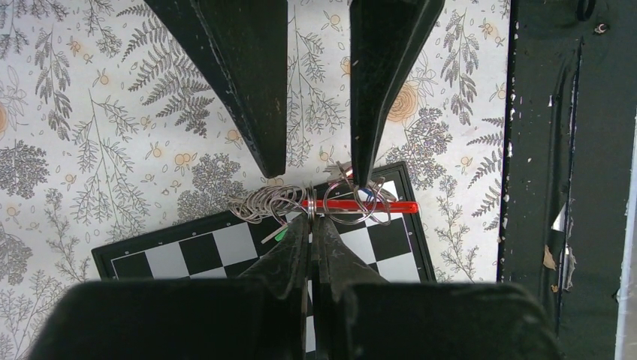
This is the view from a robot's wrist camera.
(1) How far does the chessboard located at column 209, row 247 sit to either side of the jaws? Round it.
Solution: left 0.11 meters
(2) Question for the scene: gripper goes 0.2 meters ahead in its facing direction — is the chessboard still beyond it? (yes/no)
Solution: no
